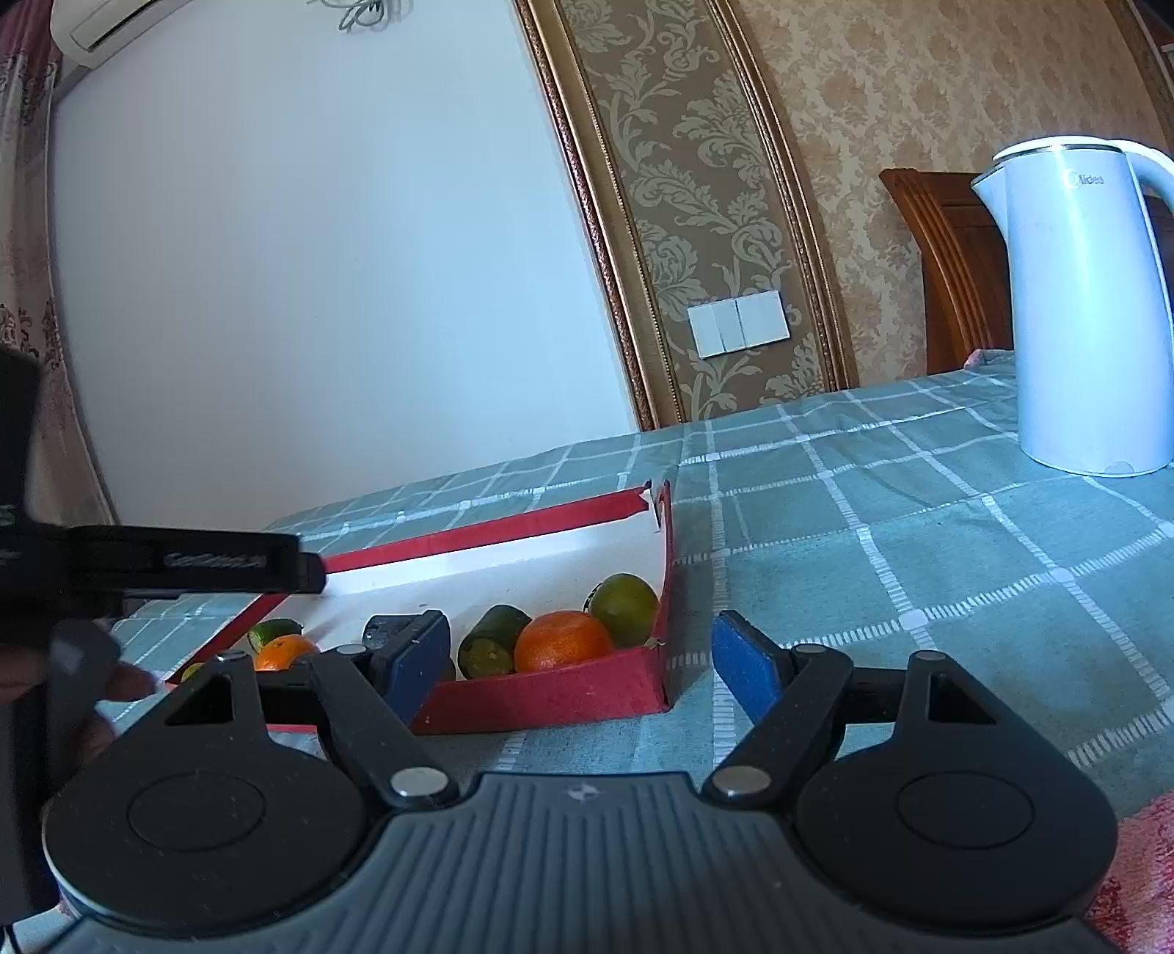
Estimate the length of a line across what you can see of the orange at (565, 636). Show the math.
Physical span ≈ 4.2 cm
Edges: (514, 648), (606, 628)
Span in the image = √((606 − 514)² + (648 − 628)²) = 94 px
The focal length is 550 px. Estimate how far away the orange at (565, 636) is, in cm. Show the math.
Distance = focal length × physical span / span in the image = 550 × 4.2 / 94 = 24.6 cm
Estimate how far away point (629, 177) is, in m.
0.810
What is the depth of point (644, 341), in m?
0.875
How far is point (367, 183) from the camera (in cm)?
85.6
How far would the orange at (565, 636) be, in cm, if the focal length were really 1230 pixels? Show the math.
Distance = focal length × physical span / span in the image = 1230 × 4.2 / 94 = 55.0 cm
